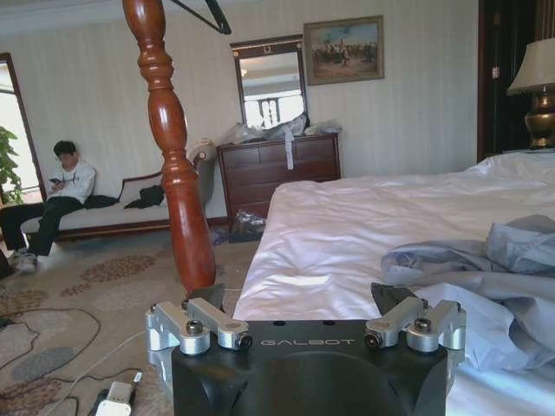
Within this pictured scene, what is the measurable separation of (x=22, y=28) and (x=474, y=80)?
15.899ft

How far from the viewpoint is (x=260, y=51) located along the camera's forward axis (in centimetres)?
353.6

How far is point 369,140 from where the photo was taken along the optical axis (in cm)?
376.4

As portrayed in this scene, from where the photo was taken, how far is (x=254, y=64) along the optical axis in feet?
11.707

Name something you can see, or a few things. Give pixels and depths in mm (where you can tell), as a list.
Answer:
- jacket (486, 269)
- post (178, 165): 786 mm

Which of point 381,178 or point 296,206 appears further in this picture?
point 381,178

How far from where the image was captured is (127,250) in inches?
129.99

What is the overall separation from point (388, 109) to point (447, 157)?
2.774 ft

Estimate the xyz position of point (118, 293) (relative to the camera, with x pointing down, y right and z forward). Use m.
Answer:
(0.550, -1.094, 2.306)

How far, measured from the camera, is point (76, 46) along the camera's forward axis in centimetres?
363.2

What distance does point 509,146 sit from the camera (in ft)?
11.545

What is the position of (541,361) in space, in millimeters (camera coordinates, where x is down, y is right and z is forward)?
(151, 264, 341)

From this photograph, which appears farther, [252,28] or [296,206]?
[252,28]

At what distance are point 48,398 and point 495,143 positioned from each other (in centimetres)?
414.4

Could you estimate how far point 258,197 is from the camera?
341.4cm

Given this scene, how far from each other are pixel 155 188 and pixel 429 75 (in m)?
3.113

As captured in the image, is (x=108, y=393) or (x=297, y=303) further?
(x=108, y=393)

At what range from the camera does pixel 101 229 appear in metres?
3.277
